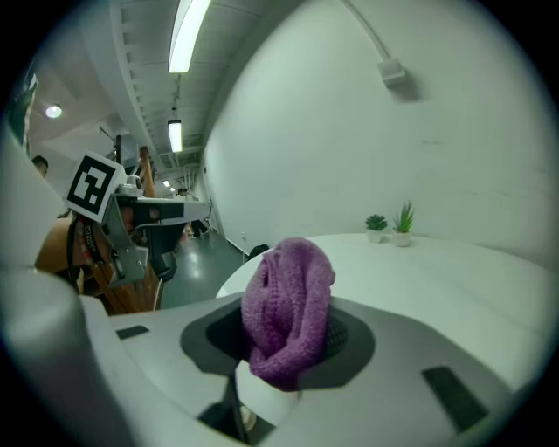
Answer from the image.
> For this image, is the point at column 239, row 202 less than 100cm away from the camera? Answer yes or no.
No.
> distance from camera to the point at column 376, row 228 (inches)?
Approximately 15in.
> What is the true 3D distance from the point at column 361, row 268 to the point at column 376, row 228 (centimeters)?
roughly 16cm
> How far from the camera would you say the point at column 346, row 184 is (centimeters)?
About 54cm.
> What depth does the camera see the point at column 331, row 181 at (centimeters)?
Close to 59cm.
